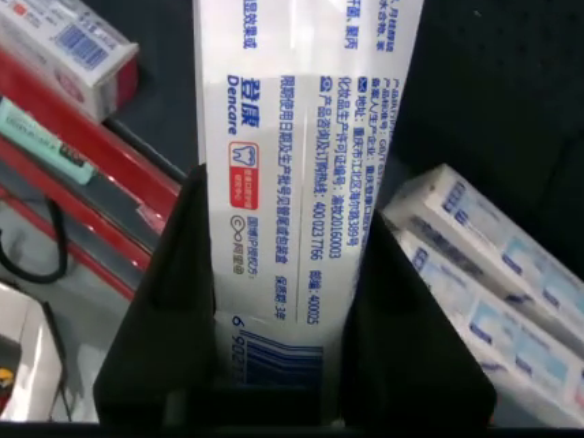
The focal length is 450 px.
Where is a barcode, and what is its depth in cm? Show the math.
Location: (73, 40)
Edges: (63, 33), (100, 63)
Apparent size = sqrt((100 - 63)**2 + (63 - 33)**2) = 48 px
Actual size ~ 3.0 cm
Depth = focal length * actual size / apparent size = 450 * 3.0 / 48 = 28.1 cm
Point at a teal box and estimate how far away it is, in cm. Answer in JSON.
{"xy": [15, 124], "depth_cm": 70.8}
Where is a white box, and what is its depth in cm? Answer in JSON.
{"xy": [440, 208], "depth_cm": 31.6}
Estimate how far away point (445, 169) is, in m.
0.33
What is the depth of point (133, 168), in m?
0.34
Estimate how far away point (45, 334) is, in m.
0.95
